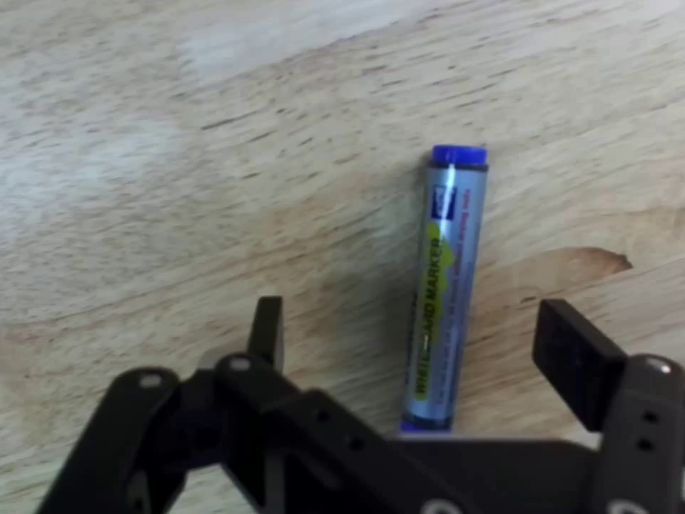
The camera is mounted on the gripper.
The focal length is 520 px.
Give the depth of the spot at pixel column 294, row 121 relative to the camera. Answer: Roughly 16.9 cm from the viewpoint.
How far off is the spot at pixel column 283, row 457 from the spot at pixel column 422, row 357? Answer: About 8.5 cm apart.
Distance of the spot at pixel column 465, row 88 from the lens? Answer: That's 17.0 cm.
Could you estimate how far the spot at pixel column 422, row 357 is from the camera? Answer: The camera is 17.2 cm from the spot at pixel column 422, row 357.
